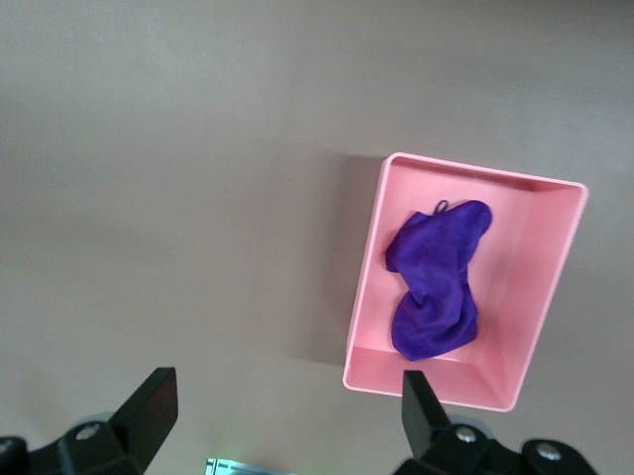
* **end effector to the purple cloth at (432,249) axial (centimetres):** 38.2
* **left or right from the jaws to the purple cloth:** right
